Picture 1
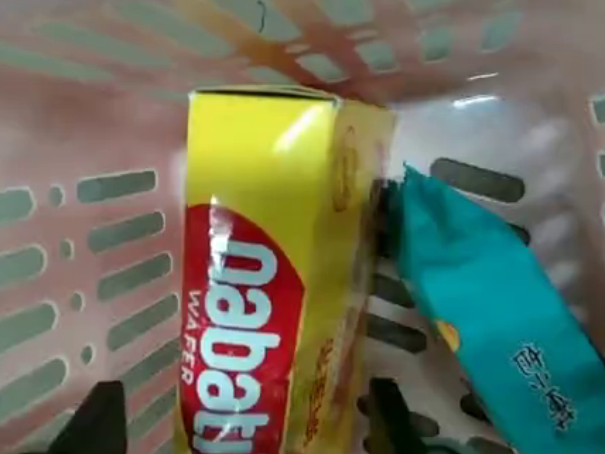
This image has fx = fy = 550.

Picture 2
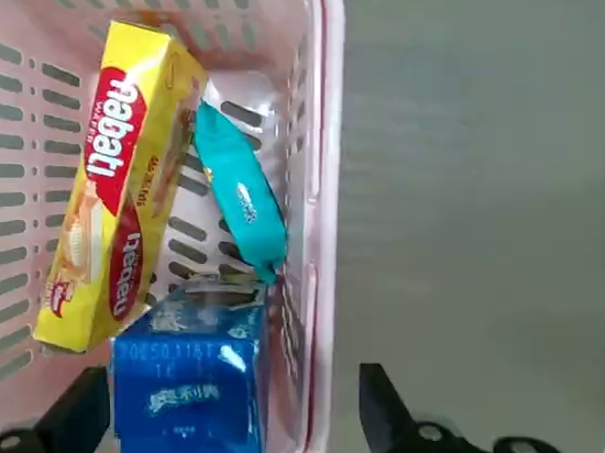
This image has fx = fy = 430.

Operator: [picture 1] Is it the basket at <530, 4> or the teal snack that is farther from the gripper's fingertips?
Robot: the basket
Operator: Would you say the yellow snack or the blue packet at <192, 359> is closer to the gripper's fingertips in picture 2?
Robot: the blue packet
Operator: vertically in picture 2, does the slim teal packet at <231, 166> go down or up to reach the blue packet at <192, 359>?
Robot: down
